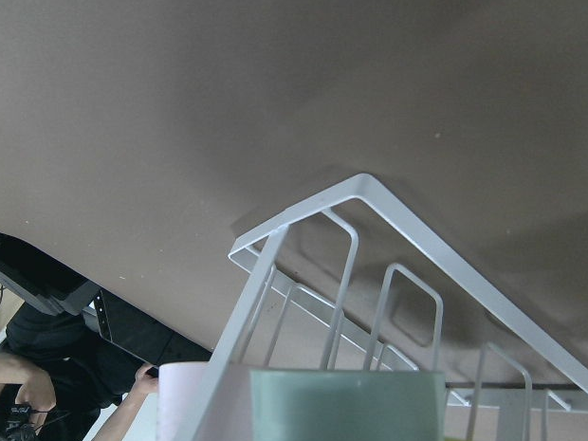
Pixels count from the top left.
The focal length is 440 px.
> Distance from camera: which is greater, the spot at (163, 82) or the spot at (560, 60)?
The spot at (163, 82)
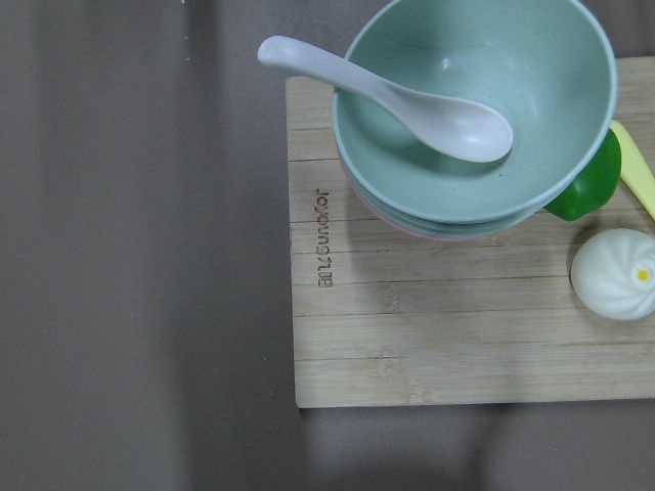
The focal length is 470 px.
> Distance from camera: which is greater, the spot at (411, 359) or the spot at (487, 173)?
The spot at (411, 359)
